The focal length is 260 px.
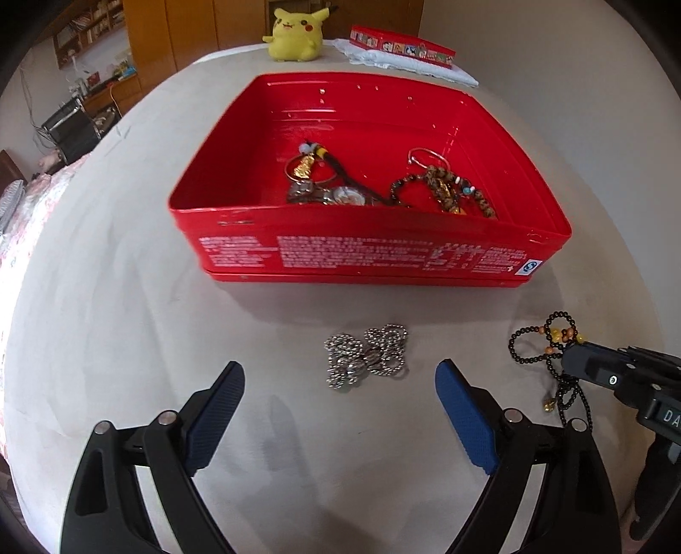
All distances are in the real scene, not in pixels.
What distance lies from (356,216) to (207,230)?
74 millimetres

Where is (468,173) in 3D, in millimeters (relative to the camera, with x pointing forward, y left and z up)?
(238, -138, 126)

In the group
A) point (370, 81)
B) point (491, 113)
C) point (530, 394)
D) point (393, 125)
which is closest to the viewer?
point (530, 394)

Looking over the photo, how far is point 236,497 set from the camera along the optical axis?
100 millimetres

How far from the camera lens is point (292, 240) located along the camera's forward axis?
126mm

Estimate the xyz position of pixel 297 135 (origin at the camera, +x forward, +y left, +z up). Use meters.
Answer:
(0.249, 0.047, 0.170)

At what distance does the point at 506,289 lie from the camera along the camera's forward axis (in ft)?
0.567

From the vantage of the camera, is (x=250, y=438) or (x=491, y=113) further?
(x=491, y=113)

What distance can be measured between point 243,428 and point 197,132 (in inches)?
13.28

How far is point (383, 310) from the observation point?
0.160 meters

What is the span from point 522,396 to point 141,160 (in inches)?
18.04

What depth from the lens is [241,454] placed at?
113mm

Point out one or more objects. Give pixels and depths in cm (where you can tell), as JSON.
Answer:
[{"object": "bed", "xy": [107, 264]}, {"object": "red box", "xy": [362, 256], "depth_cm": 14.0}, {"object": "silver chain", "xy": [368, 354]}]

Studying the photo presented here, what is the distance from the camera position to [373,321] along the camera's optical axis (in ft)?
0.511

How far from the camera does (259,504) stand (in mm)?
100

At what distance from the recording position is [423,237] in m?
0.126

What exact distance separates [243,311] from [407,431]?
0.119 meters

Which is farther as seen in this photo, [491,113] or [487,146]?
[491,113]
